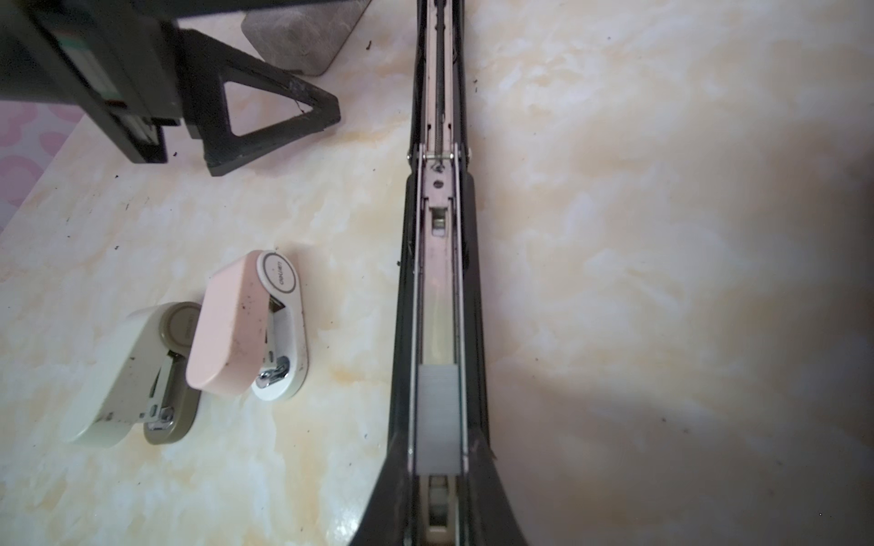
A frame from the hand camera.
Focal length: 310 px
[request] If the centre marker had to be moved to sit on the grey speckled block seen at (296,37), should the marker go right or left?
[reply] left
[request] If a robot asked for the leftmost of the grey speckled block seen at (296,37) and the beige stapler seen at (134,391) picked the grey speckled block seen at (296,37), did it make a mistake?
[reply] yes
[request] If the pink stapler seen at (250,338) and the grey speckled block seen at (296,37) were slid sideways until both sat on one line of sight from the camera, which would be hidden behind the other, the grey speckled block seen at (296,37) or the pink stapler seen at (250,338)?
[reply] the grey speckled block
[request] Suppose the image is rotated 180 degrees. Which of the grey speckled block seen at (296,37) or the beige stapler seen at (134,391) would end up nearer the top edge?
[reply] the beige stapler
